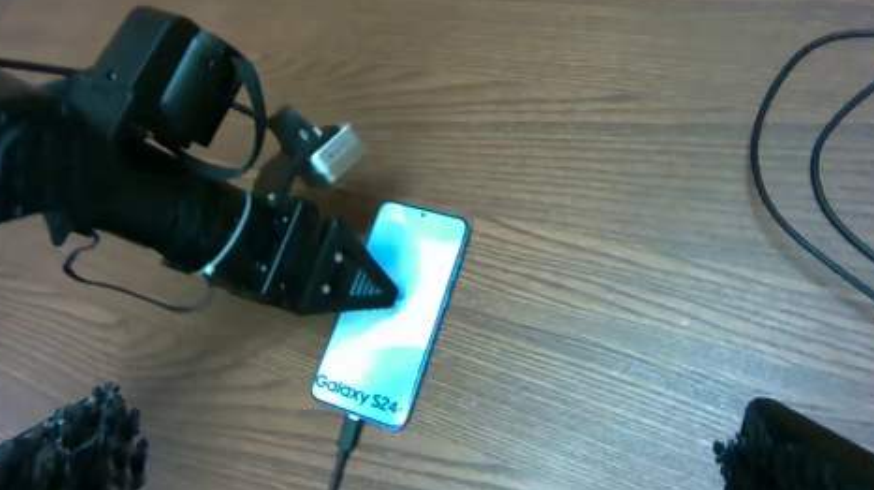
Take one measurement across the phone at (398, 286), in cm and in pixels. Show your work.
Real size ≈ 15.7 cm
Edges: (356, 414), (424, 210)
Size in the image = √((424 - 356)² + (414 - 210)²) = 215 px
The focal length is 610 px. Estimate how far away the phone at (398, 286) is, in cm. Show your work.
Distance = focal length × real size / size in the image = 610 × 15.7 / 215 = 44.5 cm
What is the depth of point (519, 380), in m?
0.407
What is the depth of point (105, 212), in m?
0.323
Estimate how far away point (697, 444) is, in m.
0.360
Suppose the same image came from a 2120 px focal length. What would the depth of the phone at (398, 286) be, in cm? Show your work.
Distance = focal length × real size / size in the image = 2120 × 15.7 / 215 = 154.8 cm
